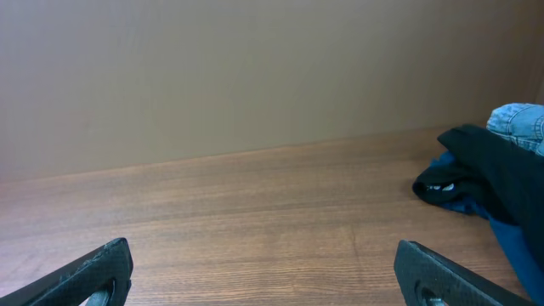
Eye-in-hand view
Prompt: depth of the spot at pixel column 225, row 163
(A) 40.4 inches
(B) 23.5 inches
(C) 69.5 inches
(D) 119.5 inches
Response: B

Prompt: Give the depth of the spot at pixel column 25, row 87 relative to the camera.
(A) 23.0 inches
(B) 35.1 inches
Response: A

Prompt: What distance is the spot at pixel column 502, row 58 from the camera at?
(A) 10.0 inches
(B) 42.2 inches
(C) 20.6 inches
Response: C

